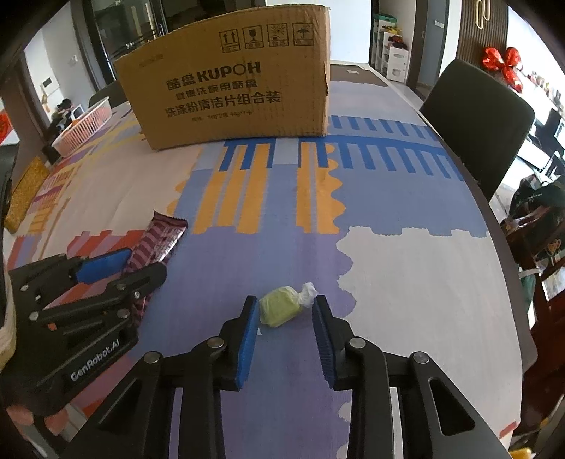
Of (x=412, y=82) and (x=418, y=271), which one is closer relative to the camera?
(x=418, y=271)

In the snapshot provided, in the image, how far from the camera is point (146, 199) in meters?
0.193

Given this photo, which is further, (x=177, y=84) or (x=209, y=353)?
(x=177, y=84)

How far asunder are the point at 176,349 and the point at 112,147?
16.09 inches

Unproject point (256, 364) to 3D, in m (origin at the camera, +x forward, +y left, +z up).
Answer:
(0.112, 0.017, -0.070)

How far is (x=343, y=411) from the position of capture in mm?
92

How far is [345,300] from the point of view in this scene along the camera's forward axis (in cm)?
12.9

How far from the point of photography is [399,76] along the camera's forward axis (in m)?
2.200

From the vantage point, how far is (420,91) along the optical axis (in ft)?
6.803

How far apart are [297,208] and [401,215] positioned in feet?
0.279

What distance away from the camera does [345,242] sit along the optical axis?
0.491ft

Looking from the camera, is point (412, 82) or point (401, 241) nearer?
point (401, 241)

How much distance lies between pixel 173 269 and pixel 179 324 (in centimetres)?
4.3

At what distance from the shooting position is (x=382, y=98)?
0.286 m

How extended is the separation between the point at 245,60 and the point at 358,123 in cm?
15.9

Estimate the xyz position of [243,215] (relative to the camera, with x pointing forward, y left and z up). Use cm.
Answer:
(16.9, 3.3, 2.2)

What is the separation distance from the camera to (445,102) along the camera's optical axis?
0.426 meters

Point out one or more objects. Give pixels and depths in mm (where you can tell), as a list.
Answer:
- candy [278,311]: 119 mm
- dark chair [473,119]
